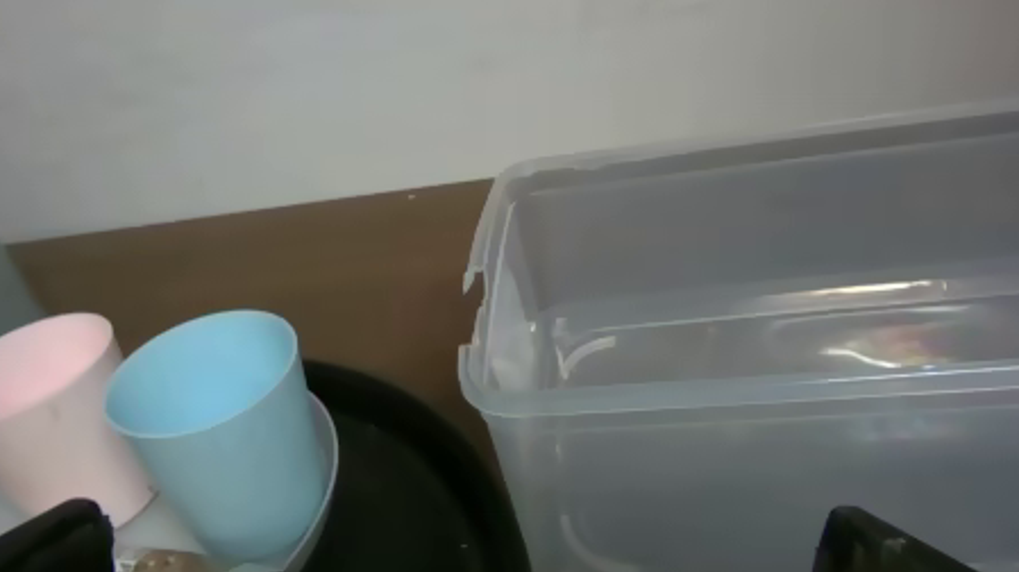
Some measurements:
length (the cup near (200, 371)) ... 9.9 centimeters
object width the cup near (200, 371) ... 6.0 centimeters
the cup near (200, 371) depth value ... 31.3 centimeters
